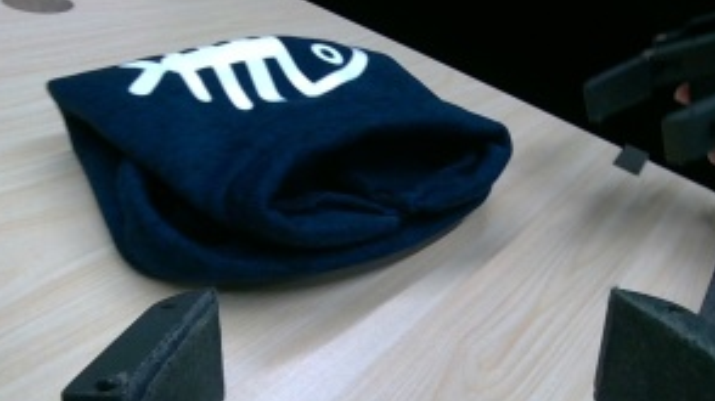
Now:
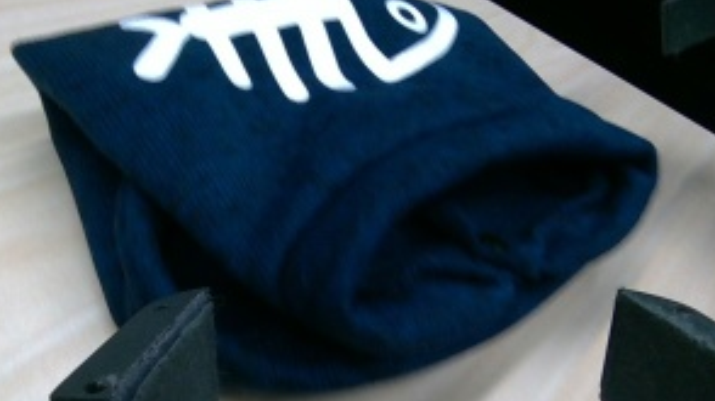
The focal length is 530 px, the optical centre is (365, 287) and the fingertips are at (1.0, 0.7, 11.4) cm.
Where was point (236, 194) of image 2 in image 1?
[197, 158]
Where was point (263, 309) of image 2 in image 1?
[218, 230]
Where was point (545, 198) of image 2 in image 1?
[429, 167]
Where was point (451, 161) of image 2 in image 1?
[338, 128]
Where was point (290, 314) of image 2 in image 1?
[232, 223]
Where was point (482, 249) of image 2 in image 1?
[375, 196]
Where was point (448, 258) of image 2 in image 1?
[346, 197]
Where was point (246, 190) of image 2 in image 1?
[204, 156]
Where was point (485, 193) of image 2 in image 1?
[382, 165]
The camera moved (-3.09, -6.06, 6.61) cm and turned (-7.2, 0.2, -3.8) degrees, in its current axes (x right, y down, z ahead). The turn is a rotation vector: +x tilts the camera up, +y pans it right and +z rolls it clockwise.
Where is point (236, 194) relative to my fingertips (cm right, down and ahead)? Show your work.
Match in image 1: (197, 158)
Lens distortion: small
With the camera's turn undone = (197, 158) rotated by (7.2, -0.2, 3.8) degrees = (200, 73)
Parallax in y = 73 - 194 = -121 px
Pixels from centre = 73 - 287 = -214 px
Depth = (focal length × move down - pixels from centre × move ahead) / parallax = (530 × (-6.06) - (-214) × 6.61) / (-121) = (-3211.8 - (-1414.54)) / (-121) = -1797.26 / (-121) = 14.9 cm
Right of the camera = (x - centre x) × depth / focal length = (236 - 365) × 14.9 / 530 = -3.6 cm
Down from the camera = (y - centre y) × depth / focal length = (194 - 287) × 14.9 / 530 = -2.6 cm
Offset = (right, down, depth) - fingertips = (-3.6, -2.6, 14.9) - (1.0, 0.7, 11.4) = (-4.6, -3.3, 3.5) cm
If I closed now, would that point be between the fingertips? no
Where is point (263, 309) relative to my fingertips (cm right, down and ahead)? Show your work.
Match in image 1: (218, 230)
Lens distortion: small
With the camera's turn undone = (218, 230) rotated by (7.2, -0.2, 3.8) degrees = (219, 151)
Parallax in y = 151 - 309 = -158 px
Pixels from centre = 151 - 287 = -136 px
Depth = (focal length × move down - pixels from centre × move ahead) / parallax = (530 × (-6.06) - (-136) × 6.61) / (-158) = (-3211.8 - (-898.96)) / (-158) = -2312.84 / (-158) = 14.6 cm
Right of the camera = (x - centre x) × depth / focal length = (263 - 365) × 14.6 / 530 = -2.8 cm
Down from the camera = (y - centre y) × depth / focal length = (309 - 287) × 14.6 / 530 = 0.6 cm
Offset = (right, down, depth) - fingertips = (-2.8, 0.6, 14.6) - (1.0, 0.7, 11.4) = (-3.8, -0.1, 3.2) cm
If I closed now, would that point be between the fingertips? no
